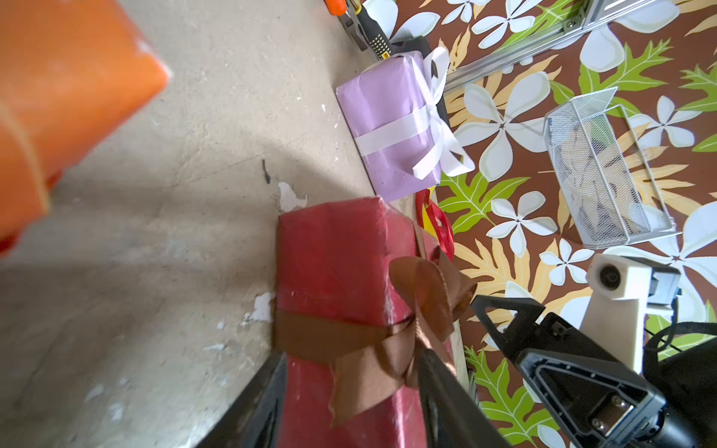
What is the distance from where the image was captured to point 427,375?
0.085 m

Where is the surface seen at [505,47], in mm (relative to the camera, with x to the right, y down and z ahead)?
(369, -407, 624)

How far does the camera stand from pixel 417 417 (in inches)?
4.87

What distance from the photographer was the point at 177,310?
0.364 feet

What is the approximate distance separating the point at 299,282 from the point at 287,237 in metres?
0.029

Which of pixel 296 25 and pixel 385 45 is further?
pixel 385 45

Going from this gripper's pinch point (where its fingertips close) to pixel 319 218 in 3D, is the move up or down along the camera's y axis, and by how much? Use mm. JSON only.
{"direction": "up", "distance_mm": 52}

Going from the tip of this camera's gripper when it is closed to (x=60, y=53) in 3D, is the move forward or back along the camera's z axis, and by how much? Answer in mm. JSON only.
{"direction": "back", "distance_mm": 58}

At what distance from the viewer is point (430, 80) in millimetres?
303

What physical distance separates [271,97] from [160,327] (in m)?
0.153

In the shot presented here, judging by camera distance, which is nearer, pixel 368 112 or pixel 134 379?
pixel 134 379

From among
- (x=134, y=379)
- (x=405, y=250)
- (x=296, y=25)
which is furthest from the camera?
(x=296, y=25)

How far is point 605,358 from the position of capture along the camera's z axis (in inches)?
8.03

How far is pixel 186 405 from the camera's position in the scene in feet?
0.353

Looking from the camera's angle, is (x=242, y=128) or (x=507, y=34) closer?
(x=242, y=128)

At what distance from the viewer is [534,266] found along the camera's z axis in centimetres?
60.6

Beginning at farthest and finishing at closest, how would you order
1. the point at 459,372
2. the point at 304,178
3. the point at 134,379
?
1. the point at 459,372
2. the point at 304,178
3. the point at 134,379

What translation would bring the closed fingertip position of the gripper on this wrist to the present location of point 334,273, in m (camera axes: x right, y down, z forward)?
(-0.012, -0.024, 0.042)

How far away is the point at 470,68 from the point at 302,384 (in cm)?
78.5

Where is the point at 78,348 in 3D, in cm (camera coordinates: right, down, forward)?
(-9.4, 4.0, 8.4)

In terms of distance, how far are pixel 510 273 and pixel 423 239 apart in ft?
1.846

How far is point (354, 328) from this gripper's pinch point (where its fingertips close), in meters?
0.027

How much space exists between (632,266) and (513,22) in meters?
0.584

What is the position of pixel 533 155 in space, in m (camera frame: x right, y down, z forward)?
(0.435, -0.152, 0.615)

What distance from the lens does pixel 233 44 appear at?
0.165 metres

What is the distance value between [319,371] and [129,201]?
11.1 cm

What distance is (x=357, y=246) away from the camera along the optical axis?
0.439 ft
